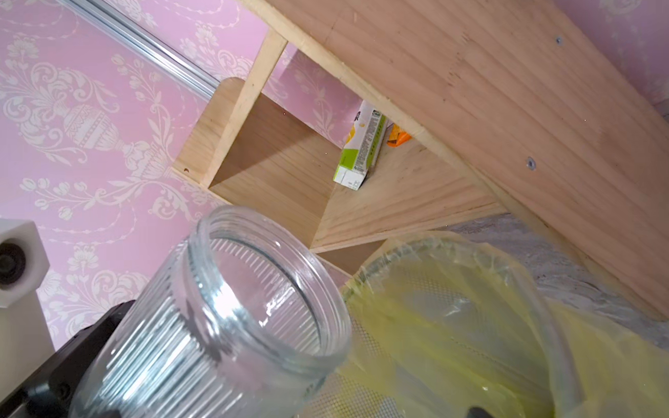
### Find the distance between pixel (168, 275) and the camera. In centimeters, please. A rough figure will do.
Approximately 11 cm.

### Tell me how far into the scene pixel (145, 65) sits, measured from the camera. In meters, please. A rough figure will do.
Approximately 0.71 m.

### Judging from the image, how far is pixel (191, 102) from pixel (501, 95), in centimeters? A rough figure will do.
Approximately 65 cm.

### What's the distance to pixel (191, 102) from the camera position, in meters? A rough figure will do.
Approximately 0.74 m.

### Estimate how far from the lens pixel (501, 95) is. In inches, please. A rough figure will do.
Approximately 12 in.

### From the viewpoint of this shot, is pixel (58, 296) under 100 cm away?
Yes.

